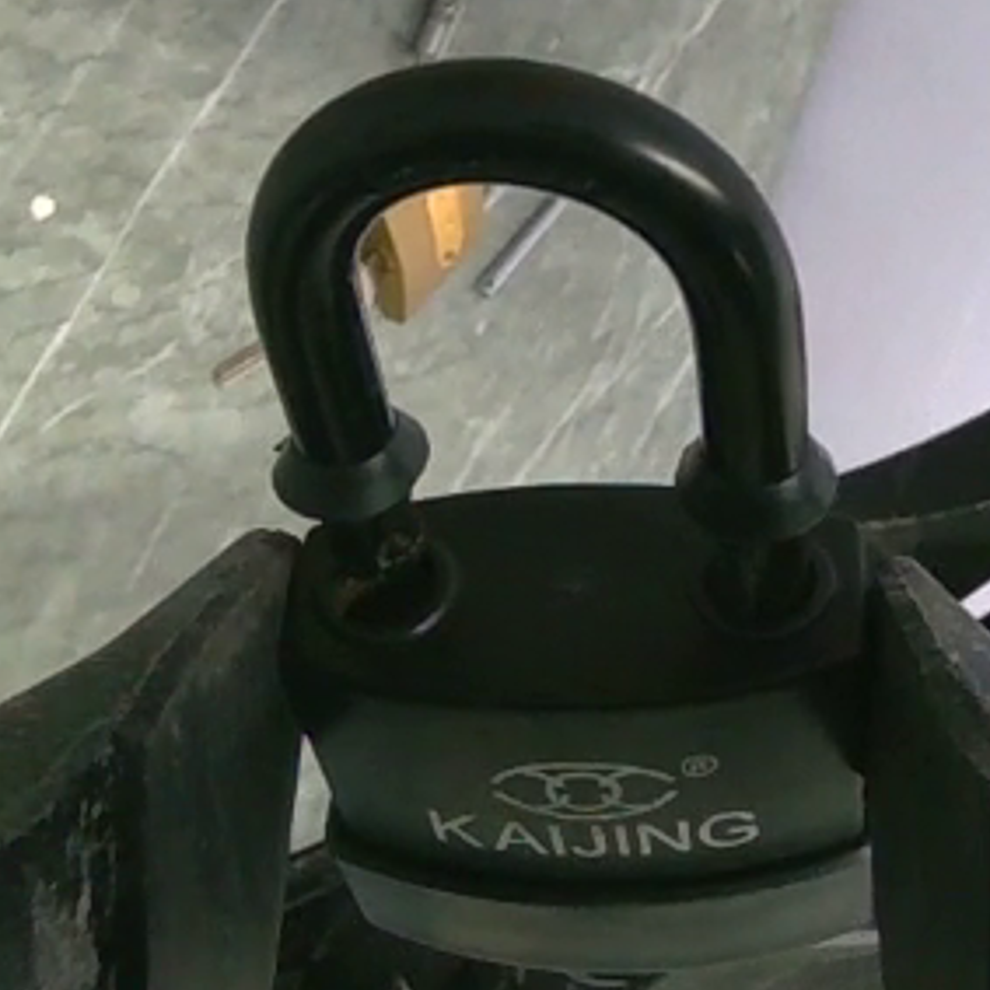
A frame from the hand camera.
How much distance separates the camera from the black KAIJING padlock located at <575, 669>?
(A) 13 cm (B) 7 cm
A
How wide is the black KAIJING padlock located at <575, 669>, for grasping purposes?
(A) 5 cm (B) 1 cm (C) 2 cm
A
